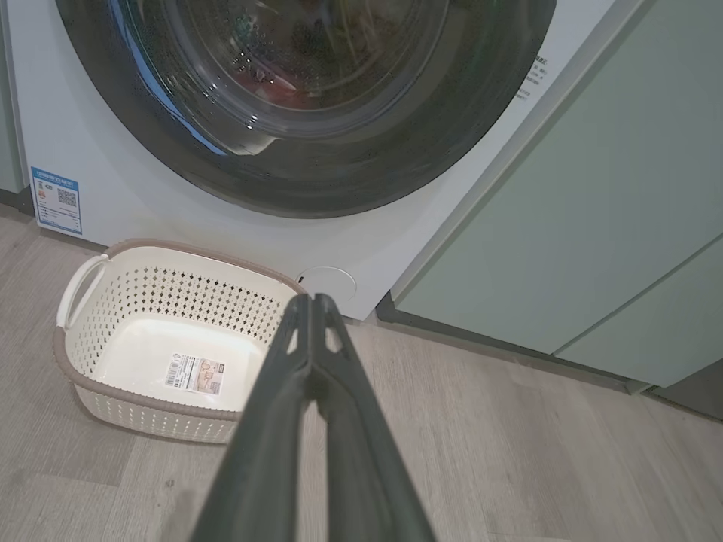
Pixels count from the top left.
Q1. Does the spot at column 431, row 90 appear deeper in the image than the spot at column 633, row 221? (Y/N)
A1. N

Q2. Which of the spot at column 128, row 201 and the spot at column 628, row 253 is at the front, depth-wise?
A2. From the camera's viewpoint, the closer of the spot at column 128, row 201 and the spot at column 628, row 253 is the spot at column 128, row 201.

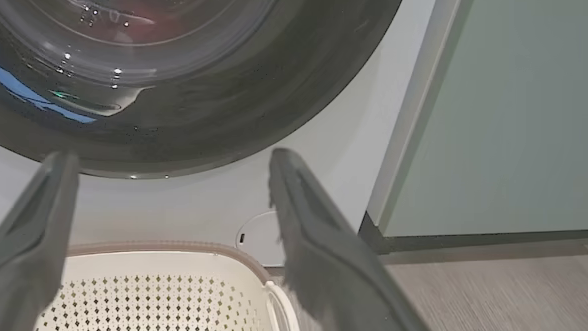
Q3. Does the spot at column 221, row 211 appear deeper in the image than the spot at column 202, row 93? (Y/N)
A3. Y

